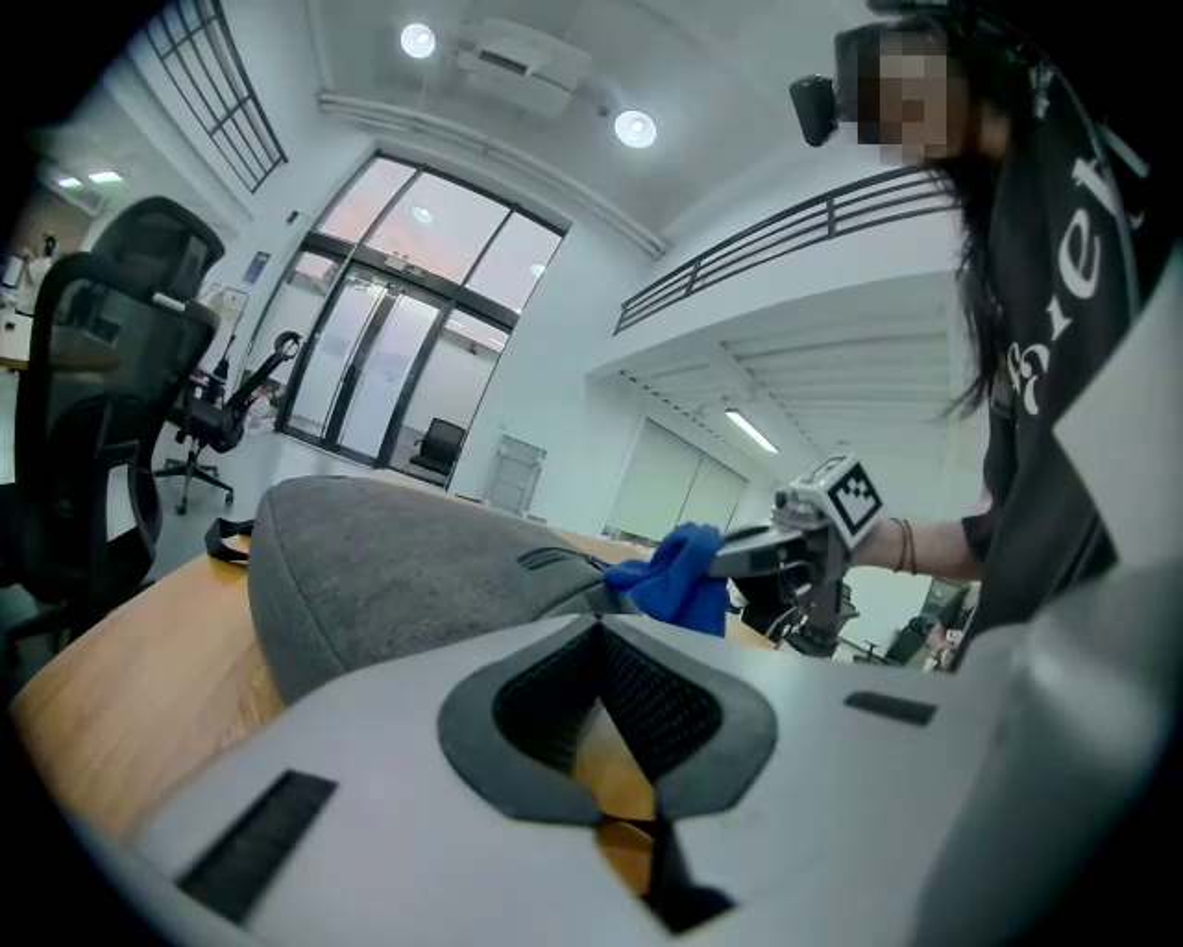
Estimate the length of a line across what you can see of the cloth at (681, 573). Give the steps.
Physical size ≈ 10.8 cm
Edge pixels: (621, 563), (726, 582)
Size in the image = √((726 - 621)² + (582 - 563)²) = 107 px
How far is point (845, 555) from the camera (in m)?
0.195
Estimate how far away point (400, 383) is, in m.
3.217
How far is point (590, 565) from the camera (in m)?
0.267
